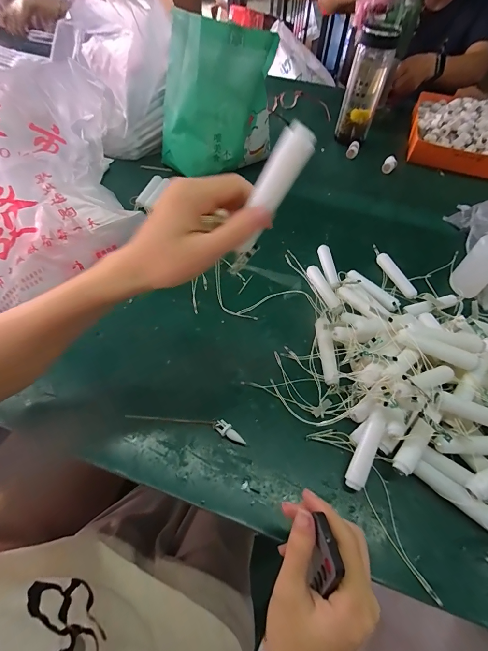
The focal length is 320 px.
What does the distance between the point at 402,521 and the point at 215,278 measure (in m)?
0.38

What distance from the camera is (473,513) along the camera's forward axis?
1.000 feet

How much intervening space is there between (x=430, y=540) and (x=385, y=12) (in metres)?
1.01

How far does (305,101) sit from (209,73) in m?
0.46

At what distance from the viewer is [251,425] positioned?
1.192ft

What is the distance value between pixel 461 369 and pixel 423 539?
0.18m

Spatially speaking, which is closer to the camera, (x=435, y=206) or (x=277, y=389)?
(x=277, y=389)

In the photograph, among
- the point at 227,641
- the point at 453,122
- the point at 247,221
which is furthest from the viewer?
the point at 453,122

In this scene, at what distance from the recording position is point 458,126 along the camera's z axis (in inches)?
27.69

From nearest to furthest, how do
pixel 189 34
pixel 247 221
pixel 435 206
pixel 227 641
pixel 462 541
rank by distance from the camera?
pixel 247 221
pixel 462 541
pixel 227 641
pixel 189 34
pixel 435 206

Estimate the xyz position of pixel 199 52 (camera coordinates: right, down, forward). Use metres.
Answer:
(-0.071, -0.430, 0.500)

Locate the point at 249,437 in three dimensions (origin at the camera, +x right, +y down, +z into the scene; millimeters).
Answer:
(6, 126, 355)

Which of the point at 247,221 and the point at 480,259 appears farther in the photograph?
the point at 480,259

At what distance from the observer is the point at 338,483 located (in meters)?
0.33

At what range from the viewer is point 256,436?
14.06 inches

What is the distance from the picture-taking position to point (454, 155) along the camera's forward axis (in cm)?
68.6

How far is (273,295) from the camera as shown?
1.568 ft

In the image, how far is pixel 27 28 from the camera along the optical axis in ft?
3.72

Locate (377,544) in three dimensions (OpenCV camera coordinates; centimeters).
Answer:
(12.6, 20.6, 29.8)

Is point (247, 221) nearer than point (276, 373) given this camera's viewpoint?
Yes

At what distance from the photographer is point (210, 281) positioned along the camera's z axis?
49.4 cm

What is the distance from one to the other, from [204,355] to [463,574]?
0.34 metres

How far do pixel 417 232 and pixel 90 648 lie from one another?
0.72 metres
